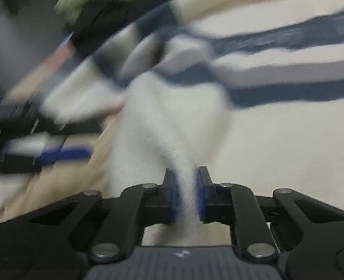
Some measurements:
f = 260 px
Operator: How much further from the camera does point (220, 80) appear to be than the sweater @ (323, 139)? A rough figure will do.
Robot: Approx. 4 inches.
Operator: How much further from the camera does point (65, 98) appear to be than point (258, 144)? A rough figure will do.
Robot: Approx. 9 inches.
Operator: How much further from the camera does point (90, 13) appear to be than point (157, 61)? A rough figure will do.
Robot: Approx. 9 inches.
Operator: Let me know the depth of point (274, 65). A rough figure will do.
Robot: Approx. 11 inches.
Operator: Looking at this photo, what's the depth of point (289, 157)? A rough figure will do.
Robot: Approx. 8 inches.
